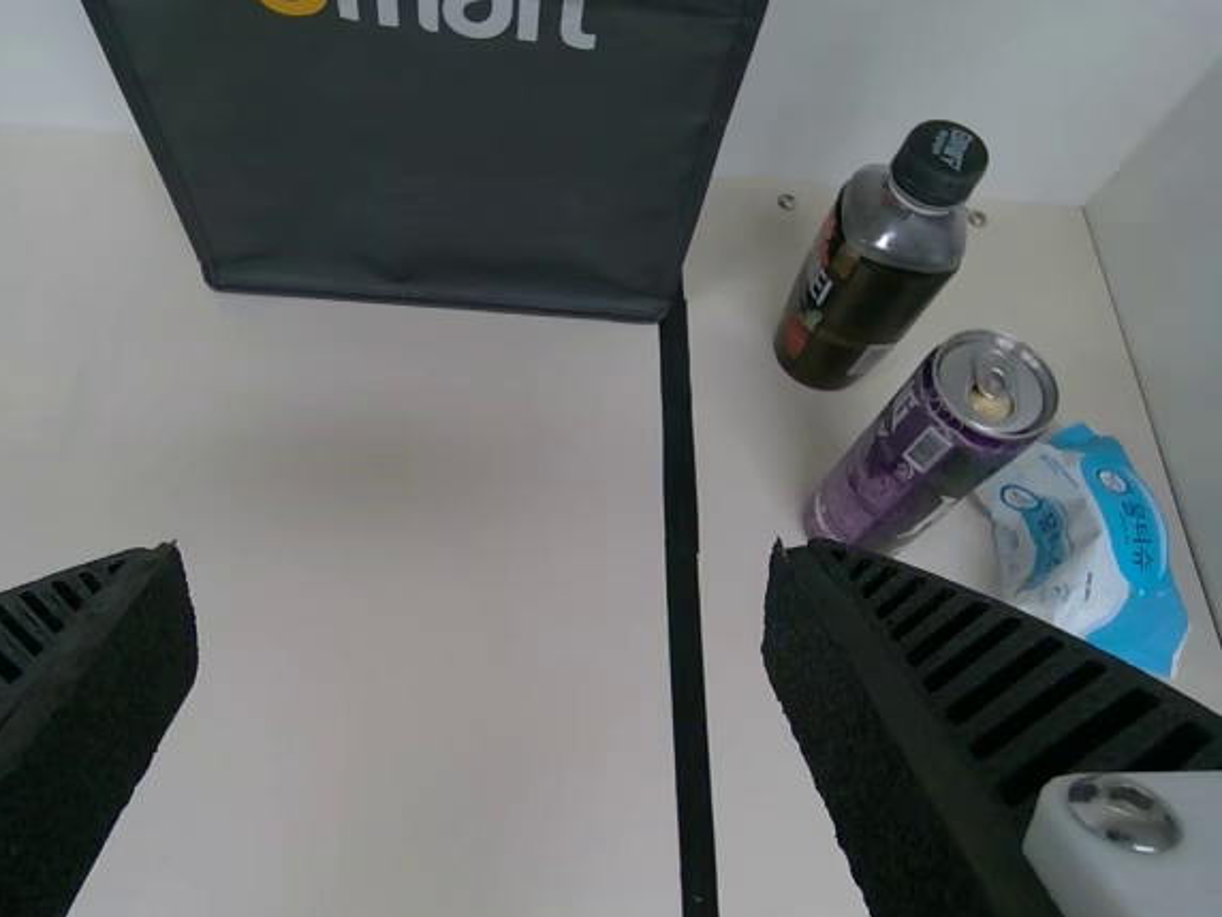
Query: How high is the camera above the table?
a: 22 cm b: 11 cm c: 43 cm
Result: c: 43 cm
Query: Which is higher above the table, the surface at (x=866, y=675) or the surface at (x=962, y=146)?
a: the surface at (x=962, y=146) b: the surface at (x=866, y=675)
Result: b: the surface at (x=866, y=675)
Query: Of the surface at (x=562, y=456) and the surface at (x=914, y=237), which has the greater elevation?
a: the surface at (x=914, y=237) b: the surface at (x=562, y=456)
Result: a: the surface at (x=914, y=237)
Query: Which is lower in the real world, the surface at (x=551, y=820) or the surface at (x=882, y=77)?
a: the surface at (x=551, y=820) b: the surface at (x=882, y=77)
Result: a: the surface at (x=551, y=820)
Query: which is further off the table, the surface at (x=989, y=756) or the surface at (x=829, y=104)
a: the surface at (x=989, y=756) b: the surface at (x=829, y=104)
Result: a: the surface at (x=989, y=756)
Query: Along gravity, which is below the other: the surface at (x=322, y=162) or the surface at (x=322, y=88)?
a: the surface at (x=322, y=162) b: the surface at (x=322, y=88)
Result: a: the surface at (x=322, y=162)
